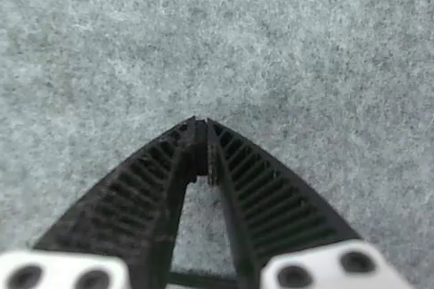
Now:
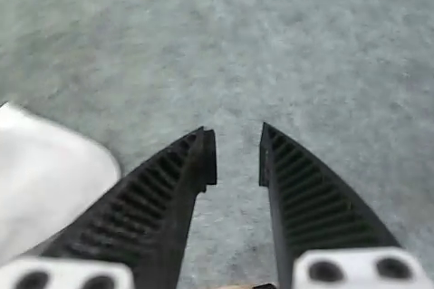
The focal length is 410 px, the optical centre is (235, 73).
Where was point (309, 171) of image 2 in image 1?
on the gripper
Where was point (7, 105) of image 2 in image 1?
out of view
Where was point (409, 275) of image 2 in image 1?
on the gripper
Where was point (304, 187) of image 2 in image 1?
on the gripper
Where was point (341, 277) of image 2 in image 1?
on the gripper
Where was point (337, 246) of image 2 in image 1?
on the gripper
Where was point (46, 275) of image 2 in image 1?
on the gripper
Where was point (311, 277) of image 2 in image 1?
on the gripper
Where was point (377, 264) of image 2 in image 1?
on the gripper
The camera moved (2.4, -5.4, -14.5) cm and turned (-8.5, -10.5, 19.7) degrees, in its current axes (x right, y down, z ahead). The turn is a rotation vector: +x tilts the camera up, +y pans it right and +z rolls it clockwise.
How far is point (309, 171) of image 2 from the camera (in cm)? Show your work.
Same point in image 1: it moves with the camera, so can't triangulate
Estimated depth ≈ 10.9 cm
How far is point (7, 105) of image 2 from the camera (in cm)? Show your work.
Same point in image 1: out of view, so can't triangulate
Estimated depth ≈ 29.2 cm
